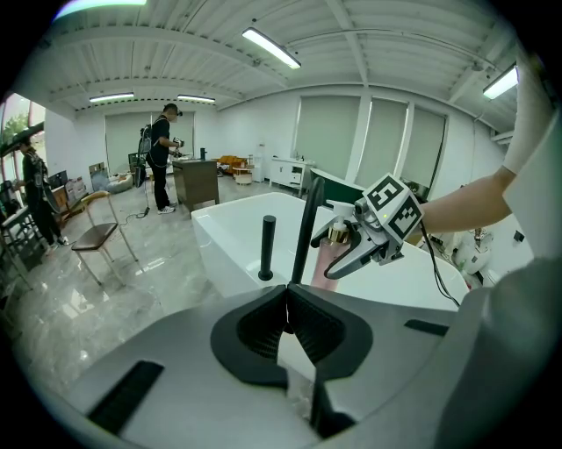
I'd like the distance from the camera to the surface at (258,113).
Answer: roughly 11 ft
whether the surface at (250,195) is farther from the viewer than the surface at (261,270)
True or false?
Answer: true
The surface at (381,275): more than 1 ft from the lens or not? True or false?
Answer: true
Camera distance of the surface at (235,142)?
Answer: roughly 14 ft
